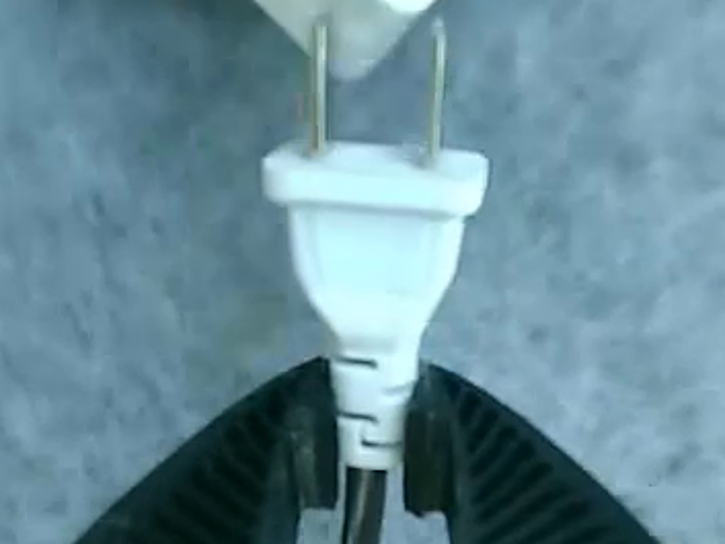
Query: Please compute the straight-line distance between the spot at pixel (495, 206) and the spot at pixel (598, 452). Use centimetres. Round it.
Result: Looks like 4 centimetres.
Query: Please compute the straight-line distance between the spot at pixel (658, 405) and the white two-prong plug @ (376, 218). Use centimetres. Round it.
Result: Looks like 6 centimetres.
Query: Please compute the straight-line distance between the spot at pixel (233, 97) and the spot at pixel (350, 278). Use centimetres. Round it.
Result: Looks like 3 centimetres.
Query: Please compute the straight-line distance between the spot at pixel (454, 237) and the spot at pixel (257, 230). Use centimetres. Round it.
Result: Looks like 4 centimetres.
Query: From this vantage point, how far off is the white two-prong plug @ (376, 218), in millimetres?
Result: Somewhere near 108 millimetres.
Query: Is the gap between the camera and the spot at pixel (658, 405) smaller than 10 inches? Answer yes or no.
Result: Yes.
